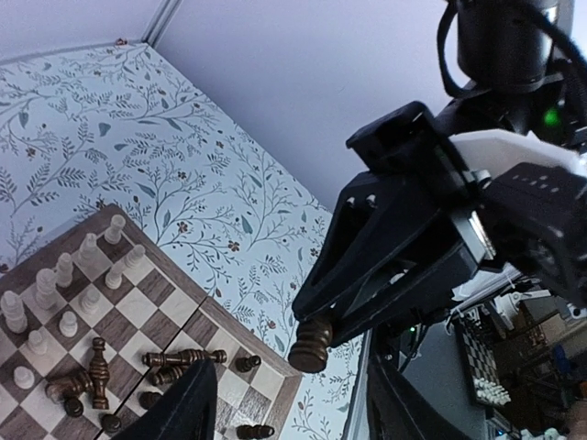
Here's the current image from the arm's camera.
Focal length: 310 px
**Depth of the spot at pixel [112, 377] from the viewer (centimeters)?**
around 19.9 centimeters

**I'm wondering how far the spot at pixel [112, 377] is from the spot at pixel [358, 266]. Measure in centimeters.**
around 21.4 centimeters

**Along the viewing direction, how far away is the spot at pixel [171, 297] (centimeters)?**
around 28.2 centimeters

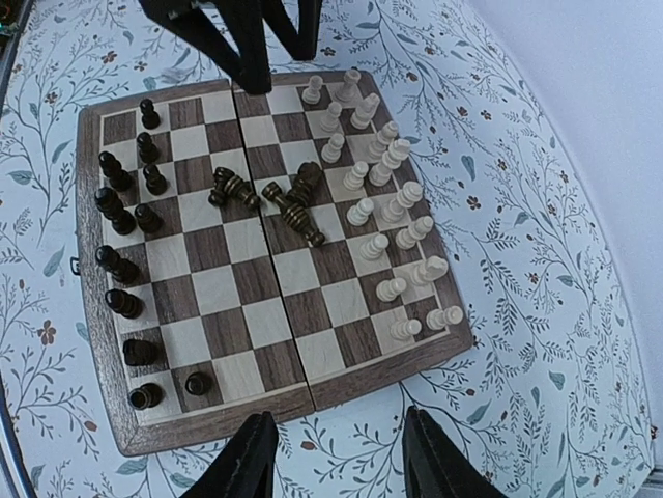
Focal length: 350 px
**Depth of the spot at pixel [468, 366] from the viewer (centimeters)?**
around 29.2 centimeters

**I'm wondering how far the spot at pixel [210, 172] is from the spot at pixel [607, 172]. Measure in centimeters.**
around 52.0 centimeters

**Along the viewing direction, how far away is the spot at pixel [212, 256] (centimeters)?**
around 24.0 centimeters

